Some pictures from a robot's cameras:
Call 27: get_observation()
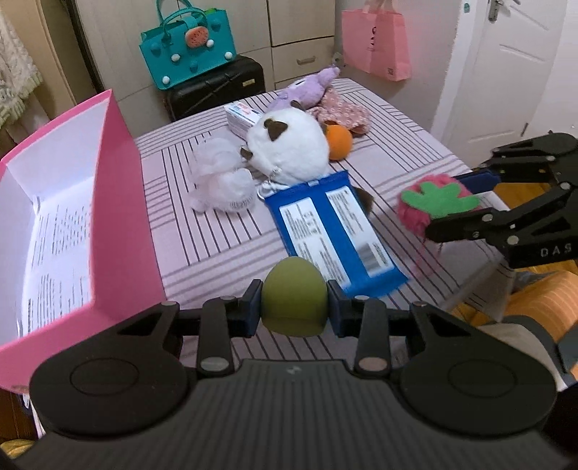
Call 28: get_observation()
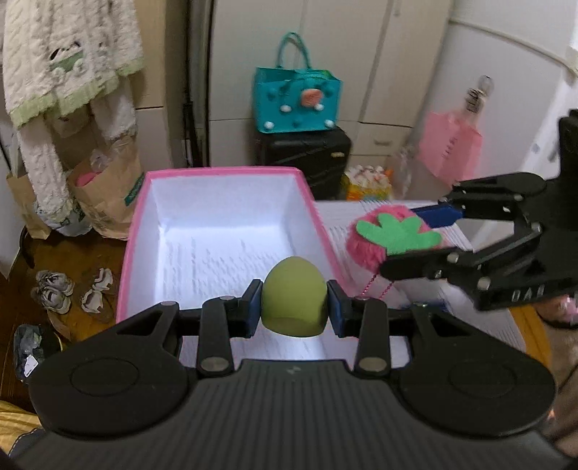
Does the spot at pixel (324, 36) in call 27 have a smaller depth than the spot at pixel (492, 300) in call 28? No
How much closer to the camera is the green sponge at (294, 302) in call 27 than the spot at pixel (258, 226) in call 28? 28.4 centimetres
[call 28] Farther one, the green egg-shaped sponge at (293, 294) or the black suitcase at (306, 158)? The black suitcase
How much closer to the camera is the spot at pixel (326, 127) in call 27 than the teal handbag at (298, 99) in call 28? 56.9 centimetres
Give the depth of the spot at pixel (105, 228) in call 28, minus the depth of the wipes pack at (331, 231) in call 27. 66.3 centimetres
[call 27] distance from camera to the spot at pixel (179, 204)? Approximately 27.4 centimetres
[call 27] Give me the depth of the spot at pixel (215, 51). Approximately 74.3 centimetres
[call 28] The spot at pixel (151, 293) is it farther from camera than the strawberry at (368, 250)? Yes
